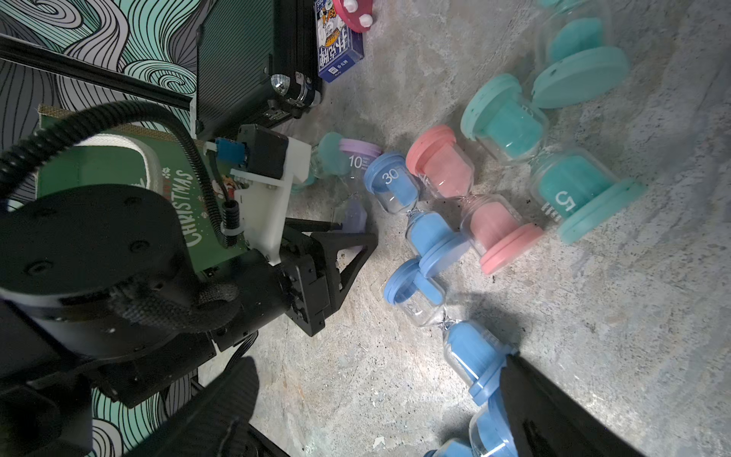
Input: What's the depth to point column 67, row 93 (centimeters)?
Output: I'd say 59.5 cm.
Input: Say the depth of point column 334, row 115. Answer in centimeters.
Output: Its depth is about 32.5 cm.
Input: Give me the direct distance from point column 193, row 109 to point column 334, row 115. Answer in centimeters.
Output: Around 58.8 cm.
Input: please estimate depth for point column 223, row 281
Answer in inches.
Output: That's 7.1 in.
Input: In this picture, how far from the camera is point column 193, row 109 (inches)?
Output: I'd estimate 27.1 in.
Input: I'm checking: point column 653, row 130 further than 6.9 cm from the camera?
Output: Yes.
